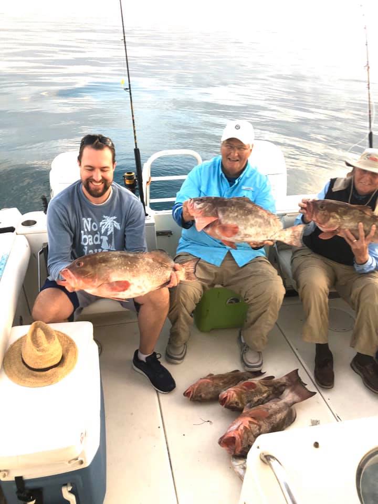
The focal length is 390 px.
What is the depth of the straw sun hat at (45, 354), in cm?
162.7
